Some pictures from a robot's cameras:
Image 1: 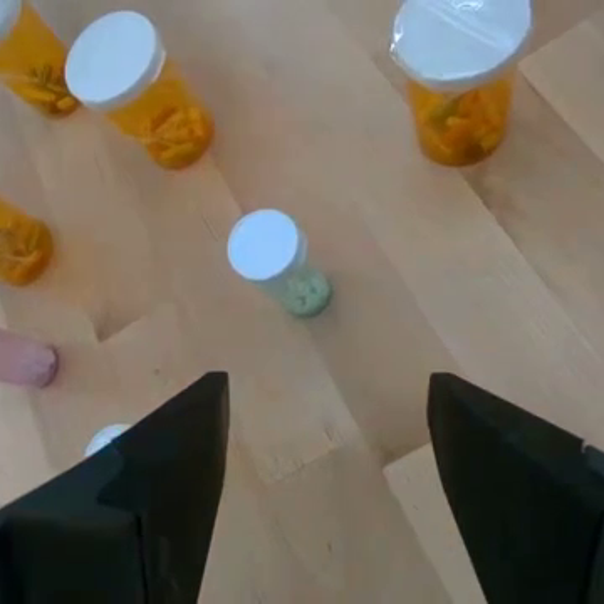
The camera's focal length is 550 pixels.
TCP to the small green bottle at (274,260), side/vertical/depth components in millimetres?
left by 12mm, up by 3mm and forward by 83mm
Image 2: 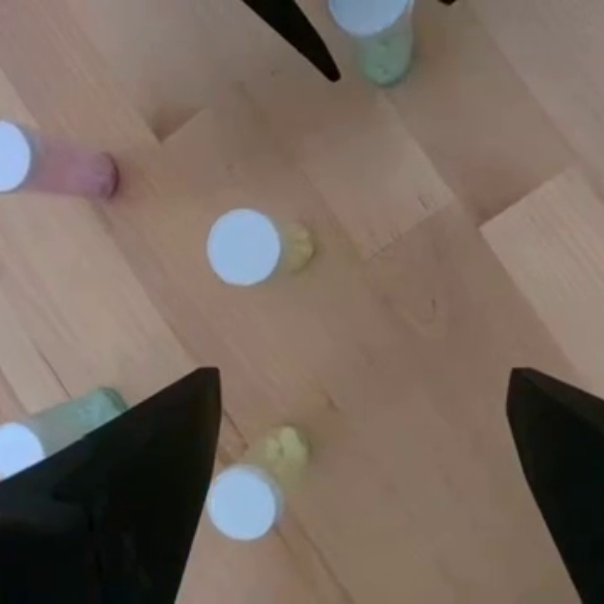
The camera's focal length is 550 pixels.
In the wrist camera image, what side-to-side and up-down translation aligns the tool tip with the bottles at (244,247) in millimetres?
left by 37mm and up by 8mm
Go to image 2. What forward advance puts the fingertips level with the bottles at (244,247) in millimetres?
~82mm
